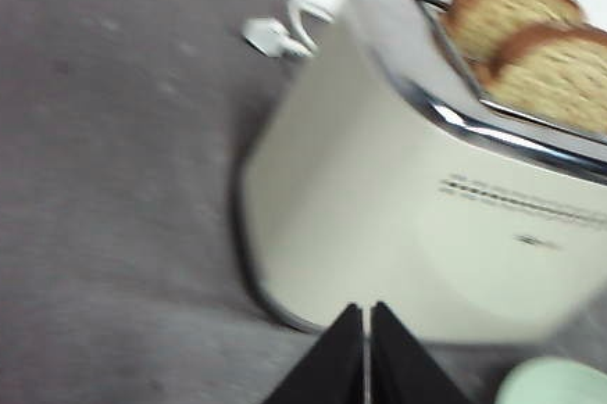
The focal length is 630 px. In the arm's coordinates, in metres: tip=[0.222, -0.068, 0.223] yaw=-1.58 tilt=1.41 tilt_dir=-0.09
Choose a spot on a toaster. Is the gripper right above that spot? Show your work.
Toaster: pixel (435, 202)
Spot straight below the gripper: below the picture
Gap right in the picture ≈ 0.067 m
Gap up in the picture ≈ 0.171 m
Picture right, in the arm's axes = (cos(yaw), sin(yaw)) = (cos(-1.58), sin(-1.58)) = (-0.009, -1.000)
Picture up, in the arm's axes = (-sin(yaw), cos(yaw)) = (1.000, -0.009)
Move = gap right · picture right + gap up · picture up = 0.067 · (-0.009, -1.000) + 0.171 · (1.000, -0.009) = (0.170, -0.069) m
Target = tip + move = (0.222, -0.068) + (0.170, -0.069) = (0.392, -0.137) m
Distance to move = √(0.170² + (-0.069)²) = 0.183 m
Lined up (within 0.02 m)? 0.183 ≥ 0.02, so no
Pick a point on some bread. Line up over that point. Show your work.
Bread: pixel (500, 2)
Spot straight below the gripper: below the picture
Gap right in the picture ≈ 0.075 m
Gap up in the picture ≈ 0.278 m
Picture right, in the arm's axes = (cos(yaw), sin(yaw)) = (cos(-1.58), sin(-1.58)) = (-0.009, -1.000)
Picture up, in the arm's axes = (-sin(yaw), cos(yaw)) = (1.000, -0.009)
Move = gap right · picture right + gap up · picture up = 0.075 · (-0.009, -1.000) + 0.278 · (1.000, -0.009) = (0.277, -0.078) m
Target = tip + move = (0.222, -0.068) + (0.277, -0.078) = (0.499, -0.146) m
Distance to move = √(0.277² + (-0.078)²) = 0.288 m
Already lined up (within 0.02 m)? 0.288 ≥ 0.02, so no
